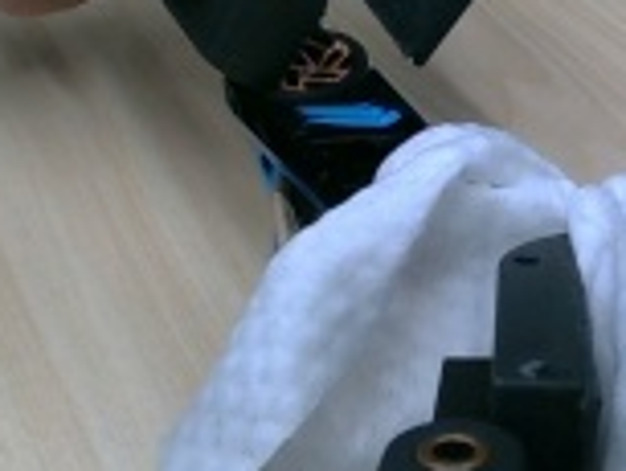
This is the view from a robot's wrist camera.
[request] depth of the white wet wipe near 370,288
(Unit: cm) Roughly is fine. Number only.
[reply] 8
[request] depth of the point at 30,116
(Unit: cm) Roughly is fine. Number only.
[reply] 28
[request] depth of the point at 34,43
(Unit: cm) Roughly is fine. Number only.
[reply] 30
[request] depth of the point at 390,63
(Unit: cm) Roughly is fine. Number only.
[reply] 28
